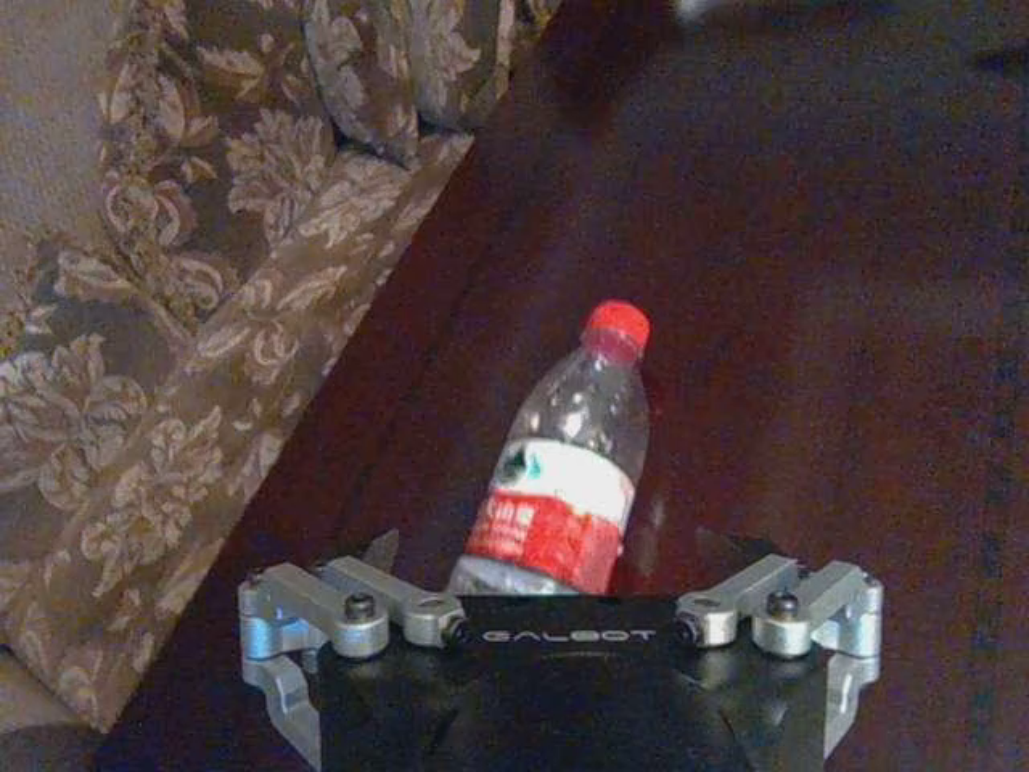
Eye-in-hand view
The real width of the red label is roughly 1.2 inches.
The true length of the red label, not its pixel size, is 2.4 inches.
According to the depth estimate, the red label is 10.2 inches from the camera.
